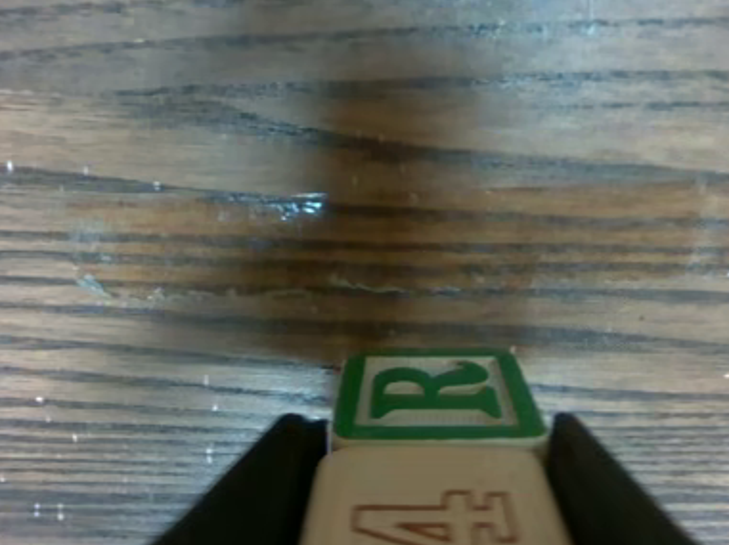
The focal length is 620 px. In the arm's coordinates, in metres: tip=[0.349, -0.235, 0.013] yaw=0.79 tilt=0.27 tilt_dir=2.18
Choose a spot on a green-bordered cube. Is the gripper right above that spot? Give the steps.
Green-bordered cube: pixel (423, 394)
Where the gripper would land: (402, 395)
Gap right in the picture ≈ 0.003 m
Gap up in the picture ≈ 0.010 m
Picture right, in the arm's axes = (cos(yaw), sin(yaw)) = (cos(0.79), sin(0.79)) = (0.704, 0.710)
Picture up, in the arm's axes = (-sin(yaw), cos(yaw)) = (-0.710, 0.704)
Move = gap right * picture right + gap up * picture up = 0.003 * (0.704, 0.710) + 0.010 * (-0.710, 0.704) = (-0.005, 0.009) m
Target = tip + move = (0.349, -0.235) + (-0.005, 0.009) = (0.344, -0.226) m
Distance to move = sqrt((-0.005)^2 + 0.009^2) = 0.010 m
Lined up (within 0.02 m)? 0.010 < 0.02, so yes
